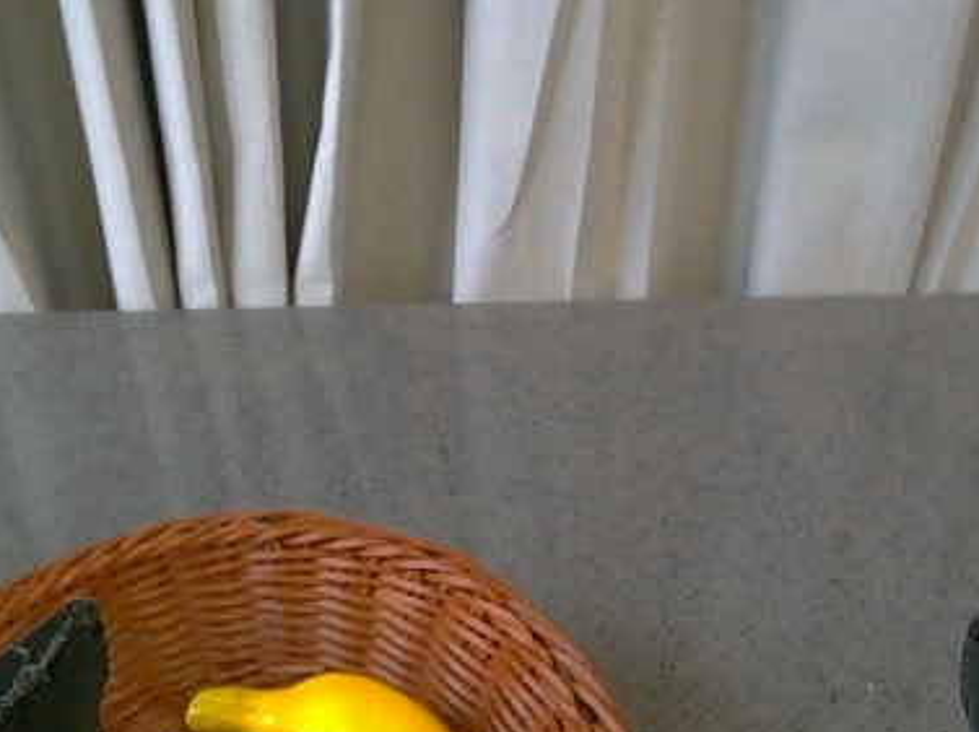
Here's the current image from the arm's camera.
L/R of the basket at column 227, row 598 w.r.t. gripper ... left
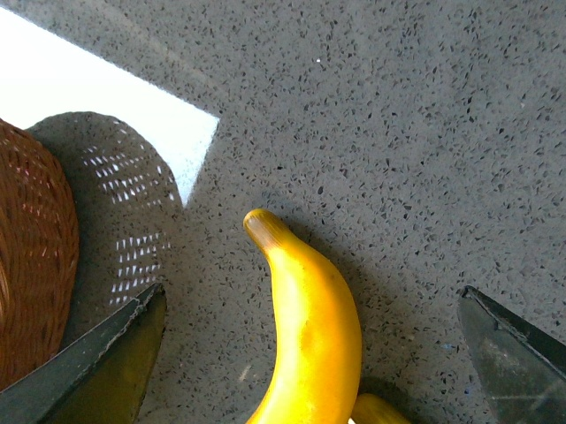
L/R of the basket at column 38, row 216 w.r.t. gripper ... left
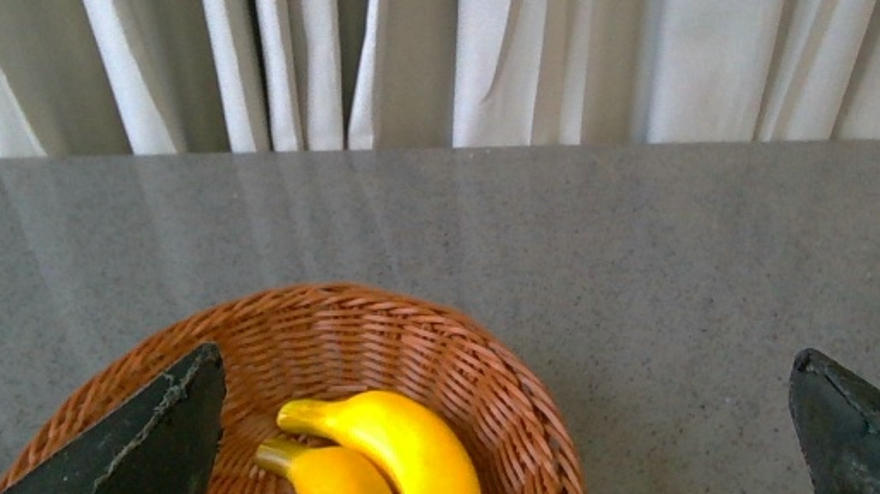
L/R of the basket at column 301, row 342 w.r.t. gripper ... left
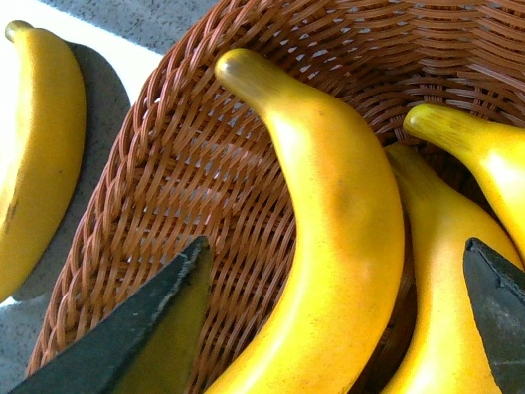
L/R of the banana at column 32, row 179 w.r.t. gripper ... left
